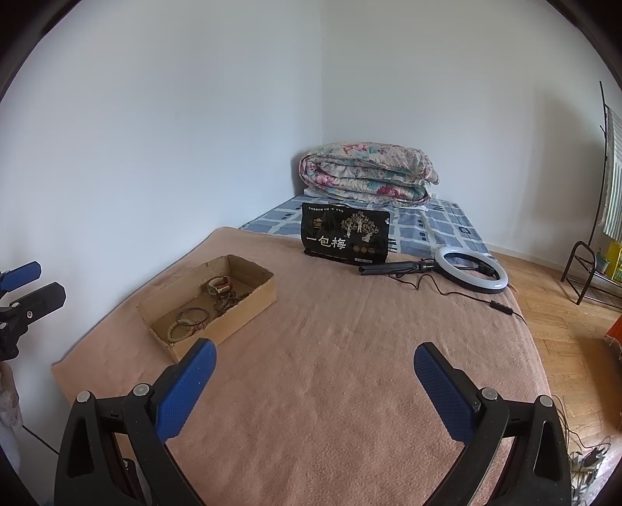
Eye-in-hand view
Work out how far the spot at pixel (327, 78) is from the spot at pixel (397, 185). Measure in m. About 1.011 m.
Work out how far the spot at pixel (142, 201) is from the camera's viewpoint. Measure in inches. About 19.5 in.
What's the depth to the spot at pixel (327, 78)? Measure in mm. About 1315 mm.
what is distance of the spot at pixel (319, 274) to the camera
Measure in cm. About 59.4 cm.
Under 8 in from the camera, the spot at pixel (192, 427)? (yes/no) No.
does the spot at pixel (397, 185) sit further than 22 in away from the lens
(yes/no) Yes.
